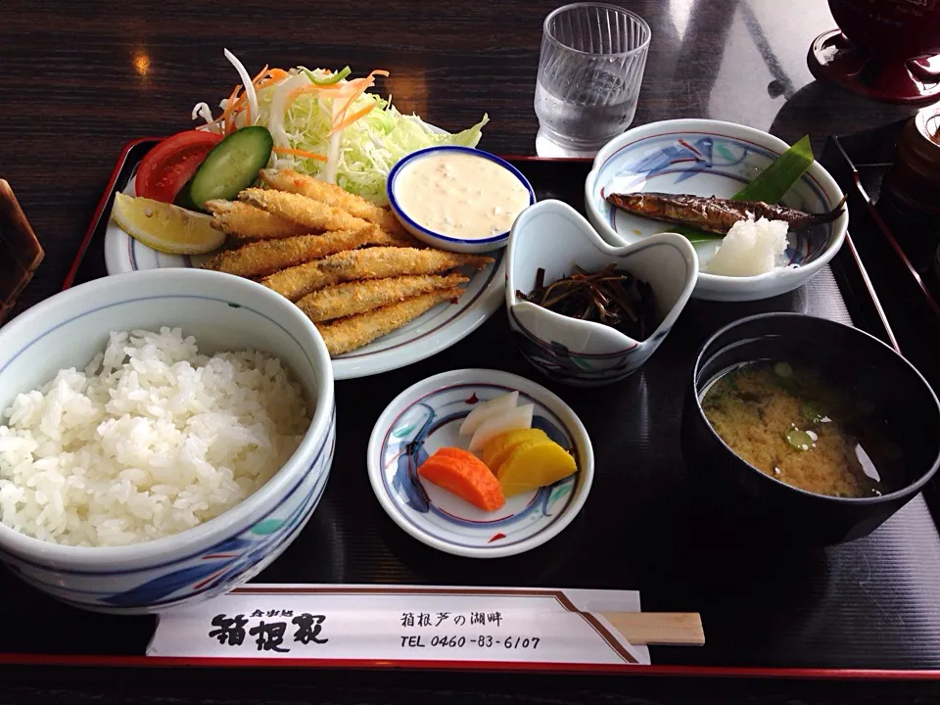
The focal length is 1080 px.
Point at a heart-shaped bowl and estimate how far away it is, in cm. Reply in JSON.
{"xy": [590, 253], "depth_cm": 50.4}
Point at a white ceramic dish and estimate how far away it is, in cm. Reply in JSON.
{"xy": [375, 352], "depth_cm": 47.4}
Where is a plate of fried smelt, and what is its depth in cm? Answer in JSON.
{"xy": [351, 269], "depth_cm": 49.1}
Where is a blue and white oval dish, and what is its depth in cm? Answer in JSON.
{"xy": [720, 178], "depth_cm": 59.4}
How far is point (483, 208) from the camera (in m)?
0.540
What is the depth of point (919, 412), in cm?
41.9
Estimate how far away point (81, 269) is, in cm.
52.1
